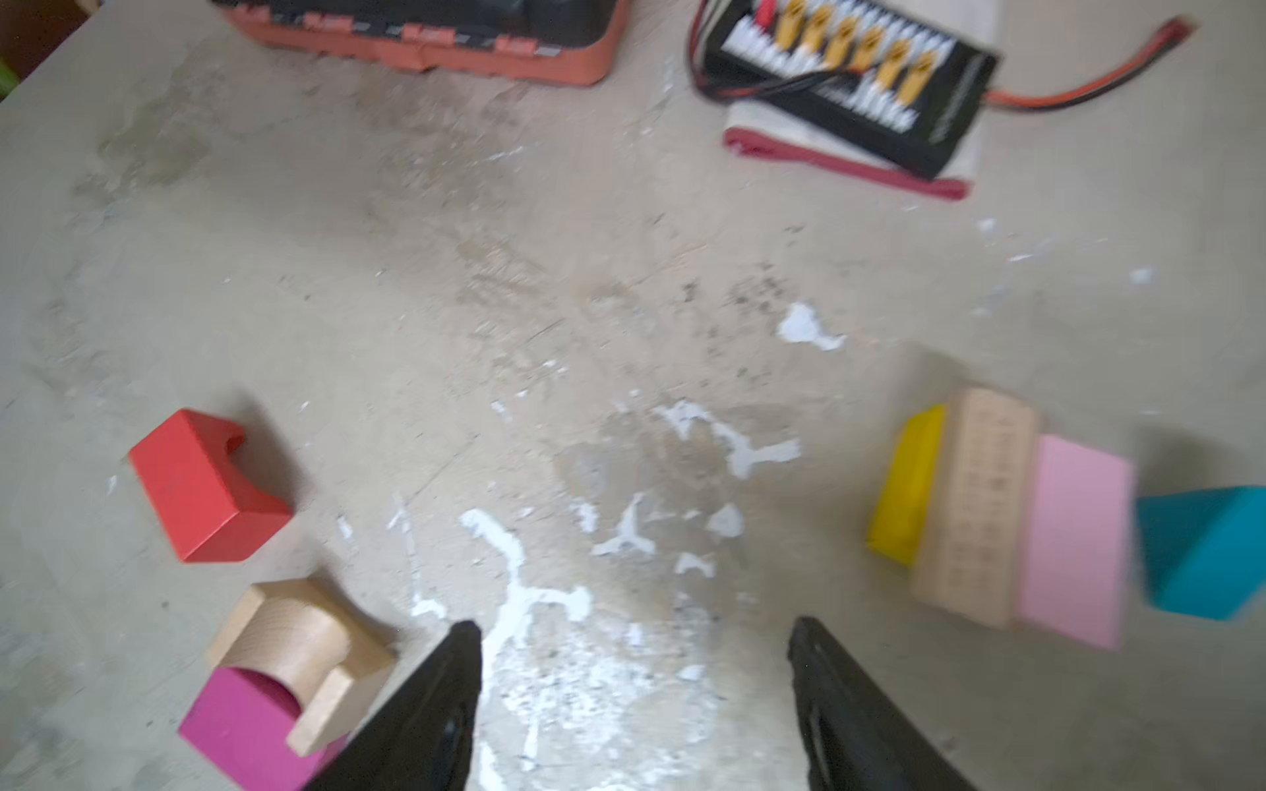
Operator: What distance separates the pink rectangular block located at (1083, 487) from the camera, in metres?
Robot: Approx. 0.152 m.
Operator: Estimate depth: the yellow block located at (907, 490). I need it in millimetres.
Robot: Approx. 176 mm.
